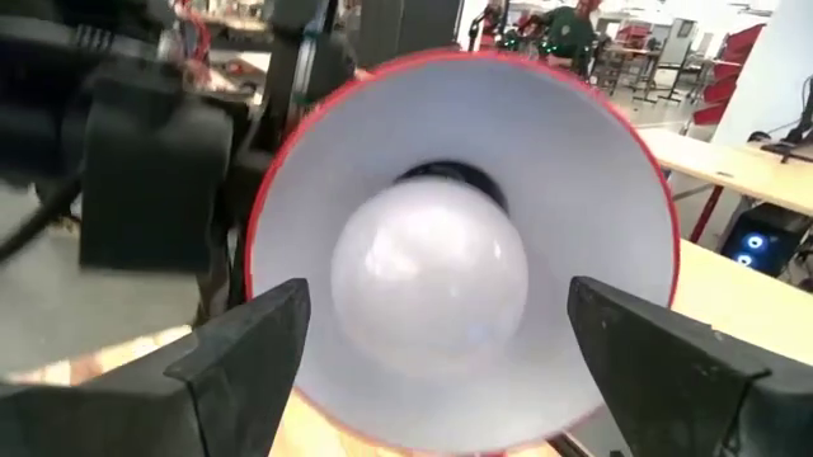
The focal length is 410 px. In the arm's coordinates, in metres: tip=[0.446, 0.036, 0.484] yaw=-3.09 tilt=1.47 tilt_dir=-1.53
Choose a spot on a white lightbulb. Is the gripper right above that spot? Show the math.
White lightbulb: at (430, 265)
Where the gripper would land: (428, 436)
Offset right in the picture ≈ -0.003 m
Offset up in the picture ≈ 0.017 m
Picture right, in the arm's axes = (cos(yaw), sin(yaw)) = (cos(-3.09), sin(-3.09)) = (-0.999, -0.052)
Picture up, in the arm's axes = (-sin(yaw), cos(yaw)) = (0.052, -0.999)
Move = offset right × picture right + offset up × picture up = -0.003 × (-0.999, -0.052) + 0.017 × (0.052, -0.999) = (0.004, -0.017) m
Goal = tip + move = (0.446, 0.036) + (0.004, -0.017) = (0.450, 0.019) m
Distance to move = √(0.004² + (-0.017)²) = 0.017 m
Lined up (within 0.02 m)? 0.017 < 0.02, so yes
